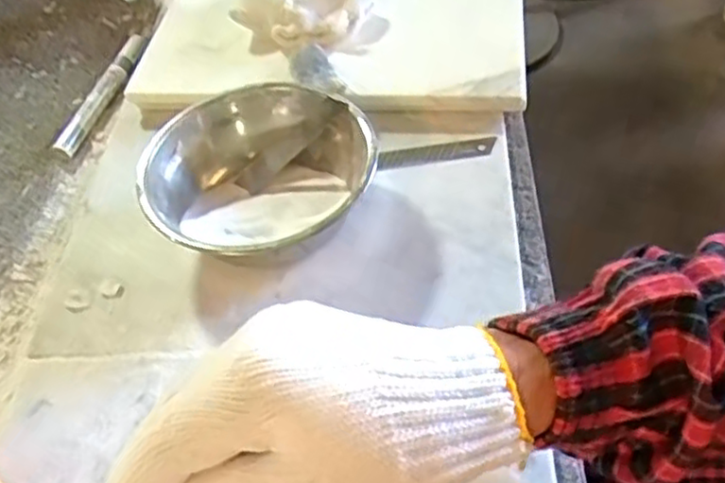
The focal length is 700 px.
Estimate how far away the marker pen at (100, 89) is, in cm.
58.7
